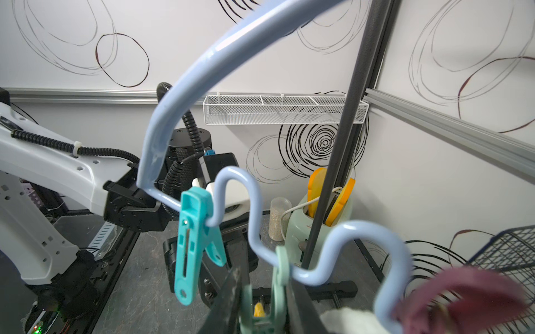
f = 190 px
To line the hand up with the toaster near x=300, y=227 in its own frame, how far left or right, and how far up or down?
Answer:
It's 3.5 inches right and 9.3 inches down.
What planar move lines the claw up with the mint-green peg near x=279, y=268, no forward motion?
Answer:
It needs 0.3 inches right and 0.5 inches up.
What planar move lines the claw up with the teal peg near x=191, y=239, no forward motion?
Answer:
It needs 1.3 inches left and 0.8 inches up.
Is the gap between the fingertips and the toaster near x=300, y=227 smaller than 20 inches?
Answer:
Yes
